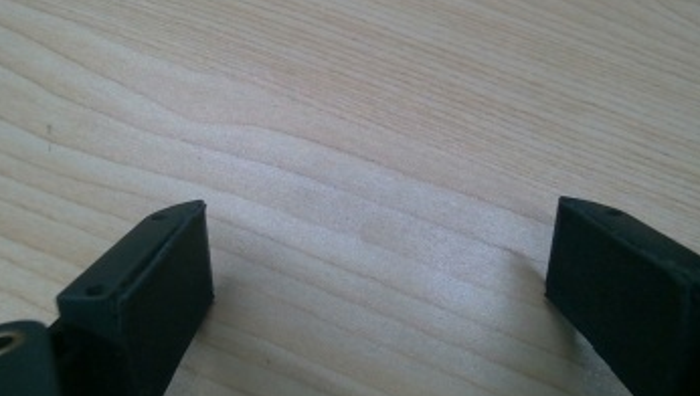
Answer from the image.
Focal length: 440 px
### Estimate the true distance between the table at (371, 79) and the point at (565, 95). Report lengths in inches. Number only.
2.4

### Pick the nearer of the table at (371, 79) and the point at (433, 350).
point at (433, 350)

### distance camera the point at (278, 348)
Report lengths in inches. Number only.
4.0

